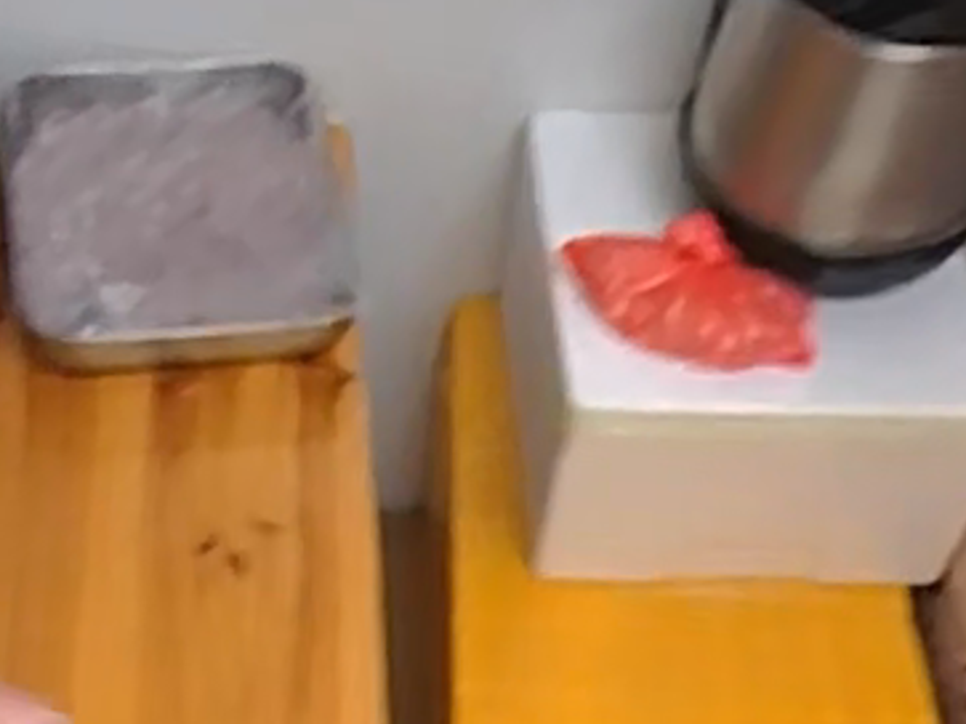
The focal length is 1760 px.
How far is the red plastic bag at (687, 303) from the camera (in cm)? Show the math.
Edges: (560, 252), (811, 359)
Physical size ≈ 16.5 cm
Size in the image = √((811 - 560)² + (359 - 252)²) = 273 px
Depth = focal length · physical size / size in the image = 1760 · 16.5 / 273 = 106.4 cm
